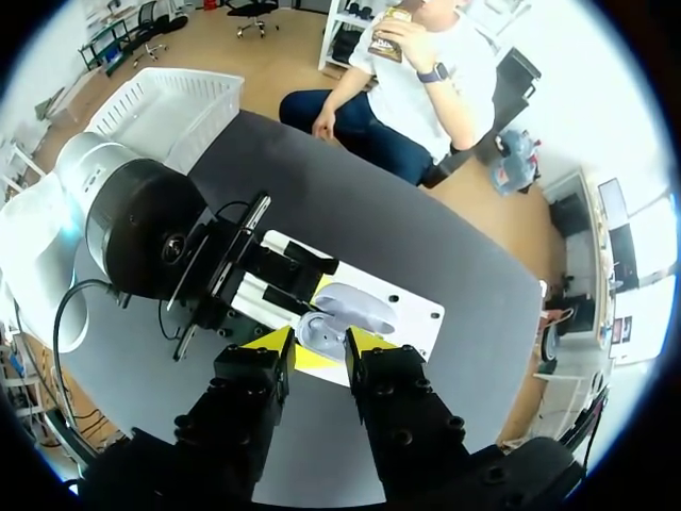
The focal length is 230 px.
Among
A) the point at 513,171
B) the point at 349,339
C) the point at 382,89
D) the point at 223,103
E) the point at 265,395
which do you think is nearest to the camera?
the point at 265,395

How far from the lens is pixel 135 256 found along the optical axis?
2.92 inches

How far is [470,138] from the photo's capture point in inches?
18.04

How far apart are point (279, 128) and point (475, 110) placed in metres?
0.47

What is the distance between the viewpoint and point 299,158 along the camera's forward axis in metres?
0.35

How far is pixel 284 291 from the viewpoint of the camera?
0.452ft

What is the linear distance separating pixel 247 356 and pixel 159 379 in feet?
1.01

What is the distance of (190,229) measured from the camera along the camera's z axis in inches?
4.47

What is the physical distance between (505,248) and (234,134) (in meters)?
1.85

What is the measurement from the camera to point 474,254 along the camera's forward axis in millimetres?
366

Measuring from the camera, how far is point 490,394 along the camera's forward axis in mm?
303

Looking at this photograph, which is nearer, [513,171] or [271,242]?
[271,242]

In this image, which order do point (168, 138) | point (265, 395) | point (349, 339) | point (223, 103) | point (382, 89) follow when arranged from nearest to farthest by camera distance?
point (265, 395) → point (349, 339) → point (223, 103) → point (168, 138) → point (382, 89)

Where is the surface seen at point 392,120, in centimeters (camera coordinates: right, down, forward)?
(22.5, -44.8, 67.9)

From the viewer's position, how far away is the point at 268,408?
0.188ft

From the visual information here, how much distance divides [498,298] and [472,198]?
1.34 meters

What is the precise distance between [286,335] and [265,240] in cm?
21.6

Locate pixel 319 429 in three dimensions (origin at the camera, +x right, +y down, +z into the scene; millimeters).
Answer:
(-12, 263, 248)

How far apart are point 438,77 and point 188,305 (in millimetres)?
556

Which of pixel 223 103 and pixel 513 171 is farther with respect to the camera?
pixel 513 171

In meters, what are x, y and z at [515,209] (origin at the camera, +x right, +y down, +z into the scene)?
(1.690, -0.353, 1.489)

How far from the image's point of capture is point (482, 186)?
56.88 inches

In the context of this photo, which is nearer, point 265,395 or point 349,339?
point 265,395
